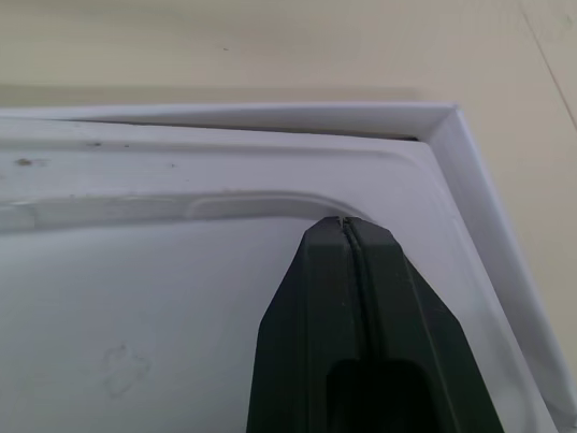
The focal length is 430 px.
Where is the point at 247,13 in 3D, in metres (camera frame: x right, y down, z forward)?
(-0.012, -0.061, 0.124)

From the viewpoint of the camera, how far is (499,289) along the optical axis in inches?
4.39

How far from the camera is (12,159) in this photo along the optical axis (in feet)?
0.249

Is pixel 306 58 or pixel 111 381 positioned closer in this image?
pixel 111 381

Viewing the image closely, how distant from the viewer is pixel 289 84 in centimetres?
11.7

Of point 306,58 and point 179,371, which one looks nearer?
point 179,371

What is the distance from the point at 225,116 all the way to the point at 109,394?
58mm

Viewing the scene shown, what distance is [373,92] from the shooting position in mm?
127

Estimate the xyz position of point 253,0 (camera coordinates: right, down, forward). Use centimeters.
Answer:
(-1.1, -6.6, 12.7)

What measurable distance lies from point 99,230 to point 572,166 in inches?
6.60

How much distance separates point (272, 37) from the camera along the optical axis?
0.123 m

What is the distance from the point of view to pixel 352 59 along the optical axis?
131 millimetres

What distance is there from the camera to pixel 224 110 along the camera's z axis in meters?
0.090

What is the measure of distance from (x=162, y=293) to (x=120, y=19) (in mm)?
73

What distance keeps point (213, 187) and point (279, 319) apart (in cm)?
3.5

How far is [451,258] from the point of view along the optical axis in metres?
0.109

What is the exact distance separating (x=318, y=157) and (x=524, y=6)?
15.7cm

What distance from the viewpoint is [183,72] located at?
10.7 cm

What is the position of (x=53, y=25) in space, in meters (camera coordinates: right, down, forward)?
(-0.056, -0.046, 0.101)

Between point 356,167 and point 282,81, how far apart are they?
0.032 m

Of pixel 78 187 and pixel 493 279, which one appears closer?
pixel 78 187
